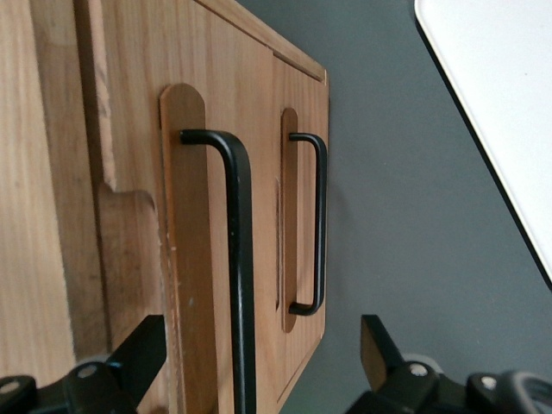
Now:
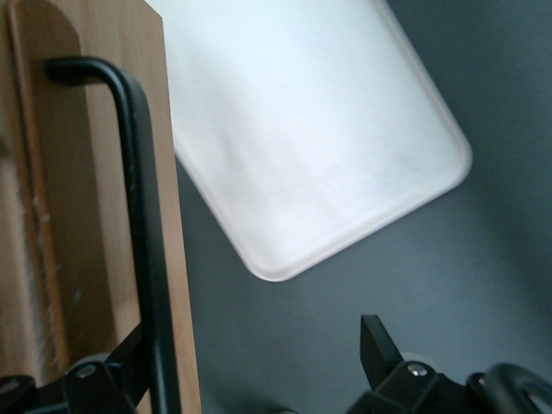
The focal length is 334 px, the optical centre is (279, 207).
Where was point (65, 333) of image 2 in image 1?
moved
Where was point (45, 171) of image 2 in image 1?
moved
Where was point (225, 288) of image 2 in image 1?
[518, 319]
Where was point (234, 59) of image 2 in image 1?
out of view
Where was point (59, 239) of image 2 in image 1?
moved
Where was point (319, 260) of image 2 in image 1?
out of view
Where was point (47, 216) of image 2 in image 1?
moved
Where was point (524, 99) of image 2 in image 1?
out of view
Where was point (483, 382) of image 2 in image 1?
on the gripper
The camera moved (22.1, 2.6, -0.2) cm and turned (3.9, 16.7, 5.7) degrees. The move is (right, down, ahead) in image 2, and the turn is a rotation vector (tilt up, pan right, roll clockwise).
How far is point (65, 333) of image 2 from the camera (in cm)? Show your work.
Same point in image 1: it moved, so can't triangulate
Depth ≈ 12.0 cm
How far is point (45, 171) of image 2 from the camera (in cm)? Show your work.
Same point in image 1: it moved, so can't triangulate
Depth ≈ 11.5 cm
